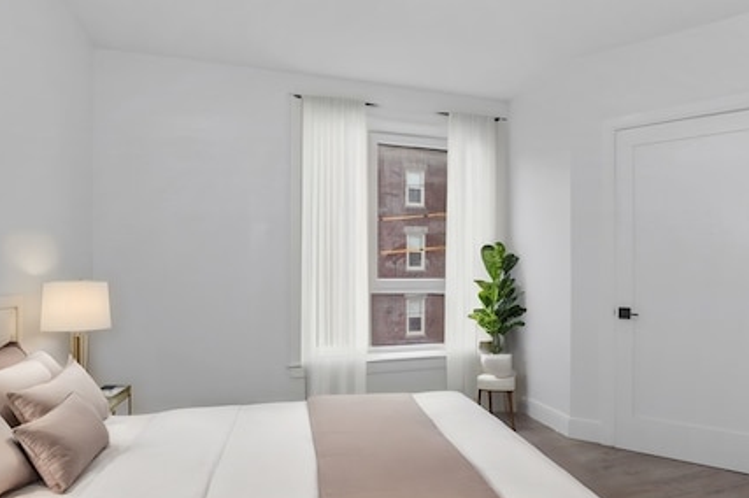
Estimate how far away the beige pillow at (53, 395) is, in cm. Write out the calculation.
Edge pixels: (8, 397), (105, 397)
Physical size ≈ 36.2 cm
Size in the image = 105 - 8 = 97 px
Focal length ≈ 520 px
Depth = focal length × physical size / size in the image = 520 × 36.2 / 97 = 194.1 cm
